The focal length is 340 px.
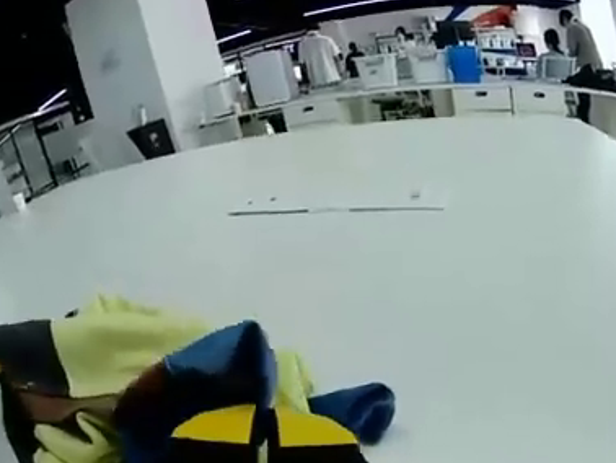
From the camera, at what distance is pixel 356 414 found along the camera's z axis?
14.7 cm

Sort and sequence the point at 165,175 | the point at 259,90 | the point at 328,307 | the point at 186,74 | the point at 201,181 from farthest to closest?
the point at 186,74
the point at 259,90
the point at 165,175
the point at 201,181
the point at 328,307

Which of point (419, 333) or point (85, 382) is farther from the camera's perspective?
point (419, 333)

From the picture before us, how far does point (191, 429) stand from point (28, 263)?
656 millimetres

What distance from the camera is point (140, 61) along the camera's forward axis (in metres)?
2.371

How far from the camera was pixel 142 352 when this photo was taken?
17.7 centimetres

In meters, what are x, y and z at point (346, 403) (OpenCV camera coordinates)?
(0.021, 0.082, 0.150)

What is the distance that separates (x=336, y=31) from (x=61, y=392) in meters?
7.114

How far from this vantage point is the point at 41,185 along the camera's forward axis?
5063 millimetres

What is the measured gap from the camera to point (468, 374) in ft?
0.572

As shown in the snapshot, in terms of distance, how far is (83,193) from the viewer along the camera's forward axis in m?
1.048

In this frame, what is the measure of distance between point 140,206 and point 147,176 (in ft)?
1.149

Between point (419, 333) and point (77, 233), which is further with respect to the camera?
point (77, 233)

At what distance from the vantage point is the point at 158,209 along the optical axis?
1.939 ft

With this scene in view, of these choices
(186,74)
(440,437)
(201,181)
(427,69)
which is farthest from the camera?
(186,74)

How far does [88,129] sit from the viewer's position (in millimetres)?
2850

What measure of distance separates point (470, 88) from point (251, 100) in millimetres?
1560

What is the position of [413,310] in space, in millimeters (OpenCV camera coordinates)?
(77, 56, 237)

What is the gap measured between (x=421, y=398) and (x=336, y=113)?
2274 mm

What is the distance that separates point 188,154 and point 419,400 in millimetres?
1154

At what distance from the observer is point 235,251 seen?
14.79 inches

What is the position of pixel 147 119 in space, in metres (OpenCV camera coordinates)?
(-1.338, -0.976, 2.596)

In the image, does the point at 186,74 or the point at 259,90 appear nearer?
the point at 259,90
